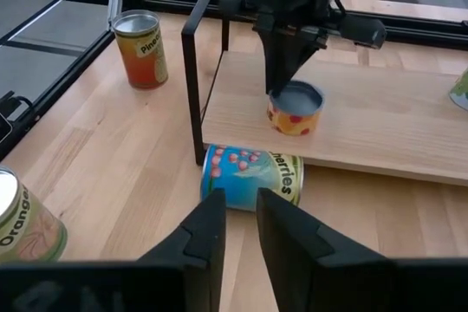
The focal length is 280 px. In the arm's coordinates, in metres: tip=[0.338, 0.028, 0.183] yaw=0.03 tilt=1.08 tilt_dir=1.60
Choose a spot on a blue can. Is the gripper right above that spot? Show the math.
Blue can: pixel (252, 177)
Where the gripper would land: below the image
Offset right in the image ~ 0.022 m
Offset up in the image ~ 0.111 m
Image right, in the arm's axes = (cos(yaw), sin(yaw)) = (cos(0.03), sin(0.03)) = (1.000, 0.030)
Image up, in the arm's axes = (-sin(yaw), cos(yaw)) = (-0.030, 1.000)
Move = offset right * image right + offset up * image up = 0.022 * (1.000, 0.030) + 0.111 * (-0.030, 1.000) = (0.019, 0.112) m
Target = tip + move = (0.338, 0.028) + (0.019, 0.112) = (0.357, 0.140) m
Length of the move = sqrt(0.019**2 + 0.112**2) = 0.114 m
Lined up (within 0.02 m)? 0.114 >= 0.02, so no
